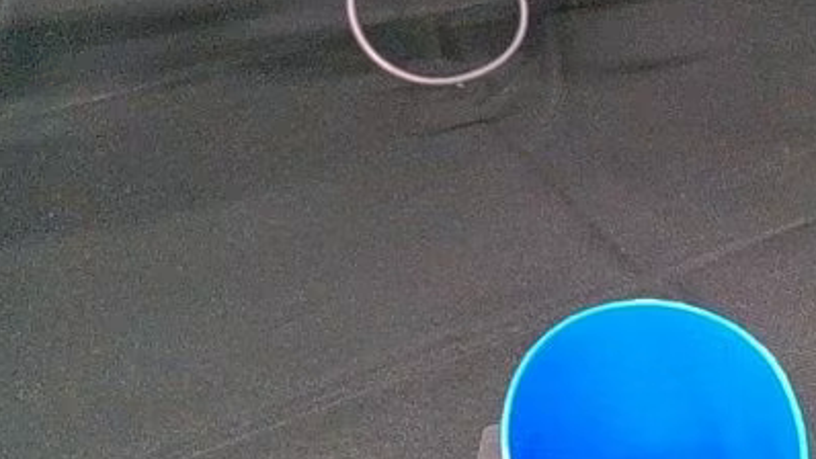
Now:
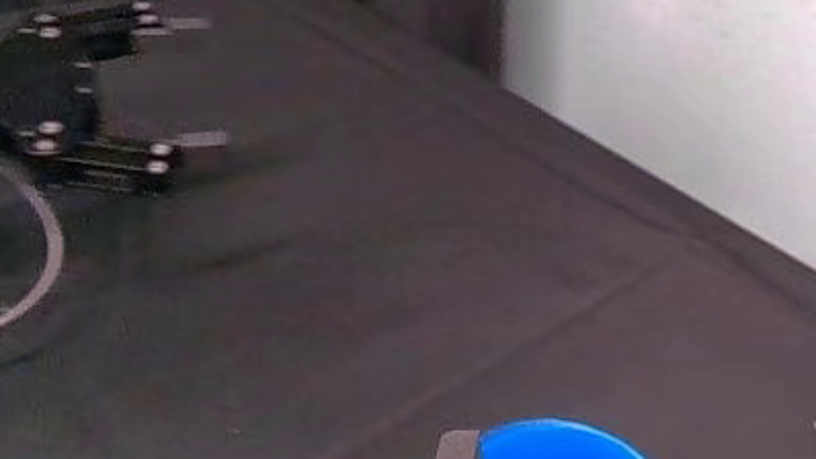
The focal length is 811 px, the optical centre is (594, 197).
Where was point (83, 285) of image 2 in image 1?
[520, 74]
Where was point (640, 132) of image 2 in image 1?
out of view
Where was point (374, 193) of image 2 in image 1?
[776, 22]
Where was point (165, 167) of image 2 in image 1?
out of view
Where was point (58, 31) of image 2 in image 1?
out of view
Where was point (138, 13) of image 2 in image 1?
out of view
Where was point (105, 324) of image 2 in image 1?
[546, 104]
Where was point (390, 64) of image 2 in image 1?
out of view
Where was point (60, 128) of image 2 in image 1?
out of view
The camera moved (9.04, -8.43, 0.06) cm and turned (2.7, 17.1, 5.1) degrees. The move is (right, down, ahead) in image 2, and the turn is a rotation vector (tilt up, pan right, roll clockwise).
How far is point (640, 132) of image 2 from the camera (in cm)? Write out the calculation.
In image 1: out of view, so can't triangulate
Estimated depth ≈ 93.7 cm
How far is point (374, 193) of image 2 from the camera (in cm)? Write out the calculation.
In image 1: (776, 22)
Lens distortion: small
With the camera's turn undone = (776, 22) rotated by (-2.7, -17.1, -5.1) degrees = (517, 60)
Shift in x = 517 − 374 = 143 px
Pixels from centre = 517 − 594 = -77 px
Depth = (focal length × move right − pixels from centre × move ahead) / shift = (811 × 9.04 − (-77) × 0.06) / 143 = (7331.44 − (-4.62)) / 143 = 7336.06 / 143 = 51.3 cm
